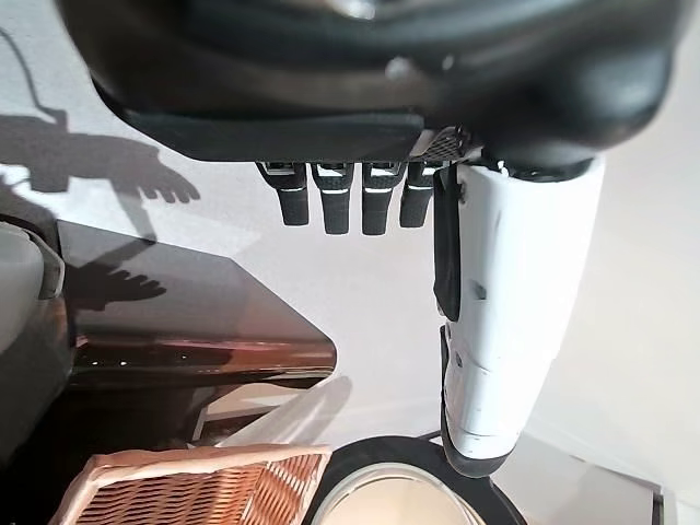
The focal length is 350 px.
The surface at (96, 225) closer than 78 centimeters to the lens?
Yes

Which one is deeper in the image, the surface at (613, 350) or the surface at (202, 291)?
The surface at (613, 350)

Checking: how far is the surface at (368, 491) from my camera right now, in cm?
55.4 centimeters

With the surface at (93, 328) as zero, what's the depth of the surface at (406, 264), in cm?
76.7 centimeters

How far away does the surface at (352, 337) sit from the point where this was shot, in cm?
93.9 centimeters

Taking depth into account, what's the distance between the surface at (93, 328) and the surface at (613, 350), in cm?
139.1 centimeters

